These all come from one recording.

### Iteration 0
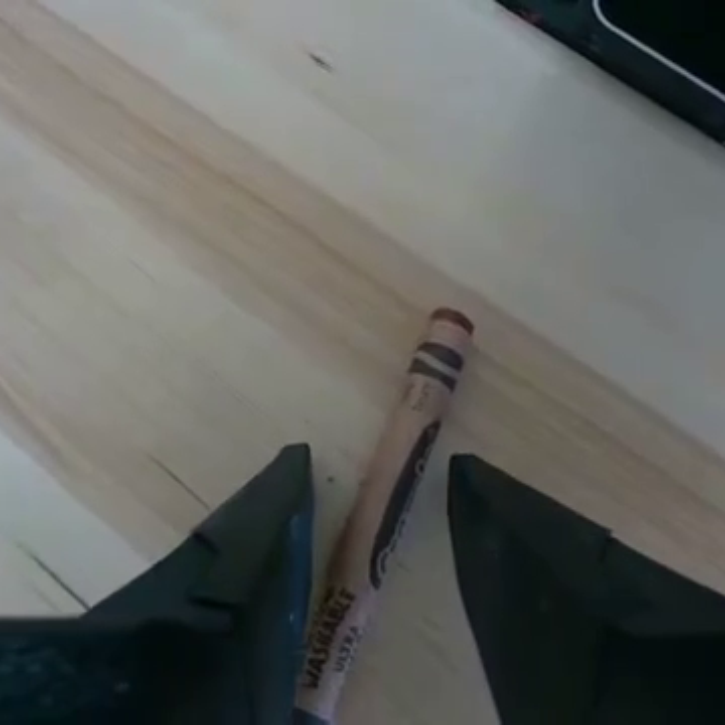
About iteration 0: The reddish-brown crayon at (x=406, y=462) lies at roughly 9 cm from the camera.

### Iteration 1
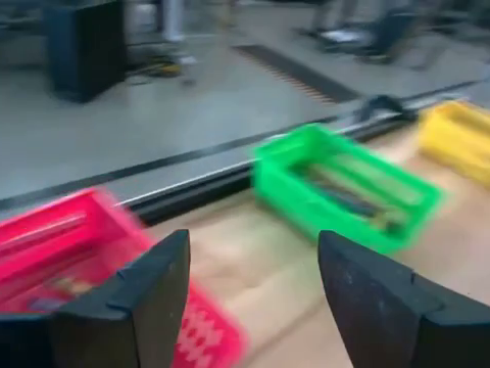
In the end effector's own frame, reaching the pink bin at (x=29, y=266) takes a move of 14 cm left, 7 cm down and 9 cm forward.
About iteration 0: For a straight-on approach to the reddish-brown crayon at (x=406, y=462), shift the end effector 0 cm right and 1 cm up.
